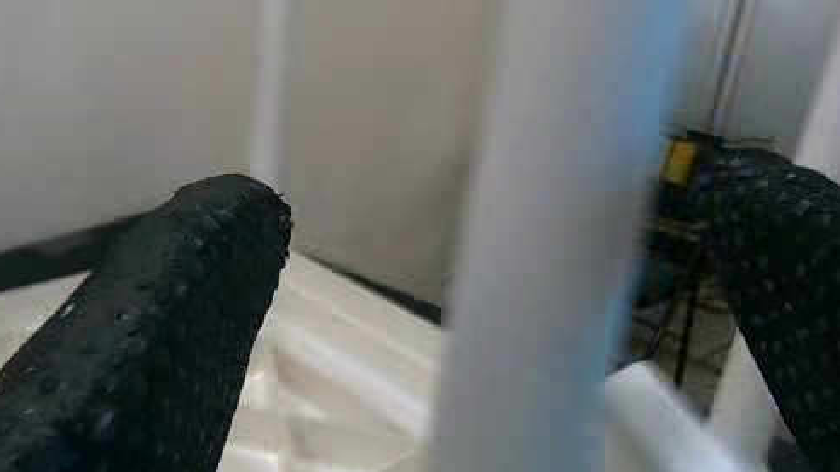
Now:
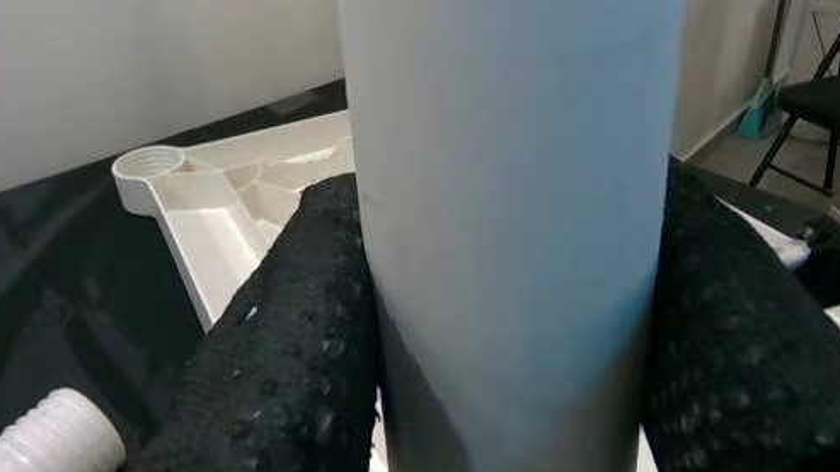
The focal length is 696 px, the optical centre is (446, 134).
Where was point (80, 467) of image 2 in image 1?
out of view
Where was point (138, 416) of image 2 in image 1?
out of view
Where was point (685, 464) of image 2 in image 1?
on the gripper
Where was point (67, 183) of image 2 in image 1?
out of view
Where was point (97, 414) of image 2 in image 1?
out of view
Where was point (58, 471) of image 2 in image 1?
out of view
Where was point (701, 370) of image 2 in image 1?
on the gripper
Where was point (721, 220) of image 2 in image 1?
on the gripper
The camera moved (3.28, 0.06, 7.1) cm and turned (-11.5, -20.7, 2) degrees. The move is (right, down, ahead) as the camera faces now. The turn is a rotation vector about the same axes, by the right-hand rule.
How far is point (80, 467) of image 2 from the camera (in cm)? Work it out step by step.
Same point in image 1: out of view, so can't triangulate
Depth by eye ≈ 31.3 cm
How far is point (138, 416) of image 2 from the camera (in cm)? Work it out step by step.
Same point in image 1: out of view, so can't triangulate
Depth by eye ≈ 36.4 cm
